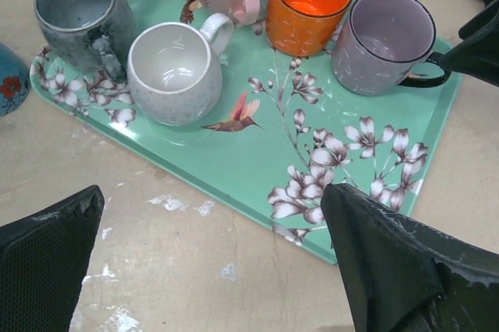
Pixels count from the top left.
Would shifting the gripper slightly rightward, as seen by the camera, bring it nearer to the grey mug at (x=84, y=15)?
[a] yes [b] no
[b] no
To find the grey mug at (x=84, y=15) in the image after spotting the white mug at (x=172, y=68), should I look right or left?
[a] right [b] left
[b] left
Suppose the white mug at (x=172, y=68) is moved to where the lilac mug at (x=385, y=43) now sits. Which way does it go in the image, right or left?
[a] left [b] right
[b] right
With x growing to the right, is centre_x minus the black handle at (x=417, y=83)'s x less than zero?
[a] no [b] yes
[b] yes
